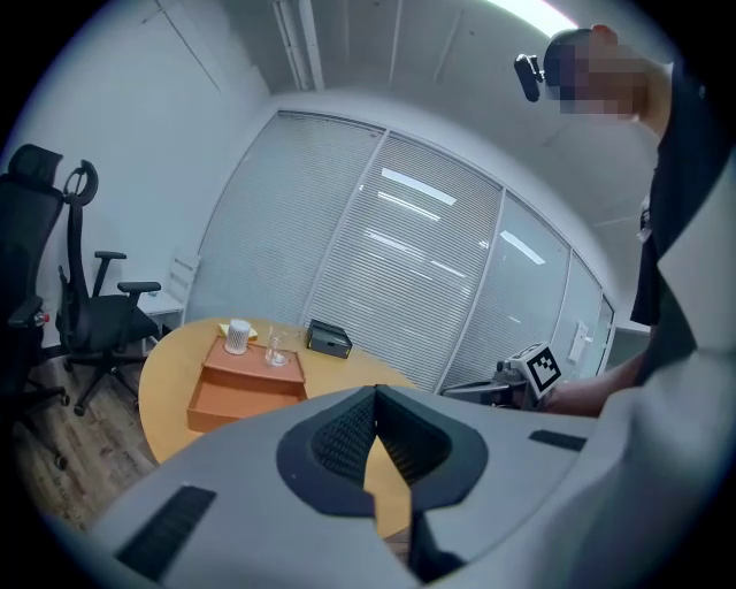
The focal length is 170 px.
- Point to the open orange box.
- column 242, row 385
